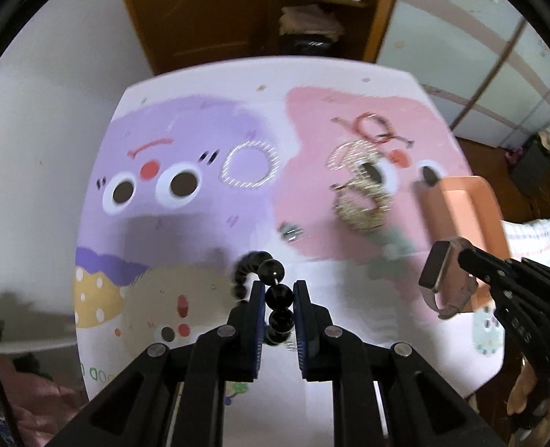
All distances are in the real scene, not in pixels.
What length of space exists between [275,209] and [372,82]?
0.345 metres

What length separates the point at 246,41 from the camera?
1.171m

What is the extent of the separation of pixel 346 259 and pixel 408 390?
0.206 m

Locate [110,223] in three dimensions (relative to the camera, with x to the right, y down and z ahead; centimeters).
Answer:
(-22.9, -0.2, 25.7)

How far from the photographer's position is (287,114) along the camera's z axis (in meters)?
0.317

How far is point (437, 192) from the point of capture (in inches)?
9.68

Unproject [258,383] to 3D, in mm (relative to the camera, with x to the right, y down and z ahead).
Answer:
(-17, 171, 199)

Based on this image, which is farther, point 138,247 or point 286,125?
point 286,125

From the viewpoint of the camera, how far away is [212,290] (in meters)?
0.233

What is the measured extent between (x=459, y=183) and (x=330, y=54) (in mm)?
1085

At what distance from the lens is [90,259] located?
23.9 cm

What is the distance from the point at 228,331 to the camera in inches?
3.02

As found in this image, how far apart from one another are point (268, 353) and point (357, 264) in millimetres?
139

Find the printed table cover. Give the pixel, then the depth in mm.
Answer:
(203, 129), 308 mm

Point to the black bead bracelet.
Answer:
[273,298]

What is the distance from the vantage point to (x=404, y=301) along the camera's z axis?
22.8 centimetres

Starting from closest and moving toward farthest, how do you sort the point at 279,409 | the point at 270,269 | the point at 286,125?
the point at 270,269 → the point at 279,409 → the point at 286,125

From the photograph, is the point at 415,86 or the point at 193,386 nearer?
the point at 193,386

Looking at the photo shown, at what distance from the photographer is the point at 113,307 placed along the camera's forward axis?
0.220m
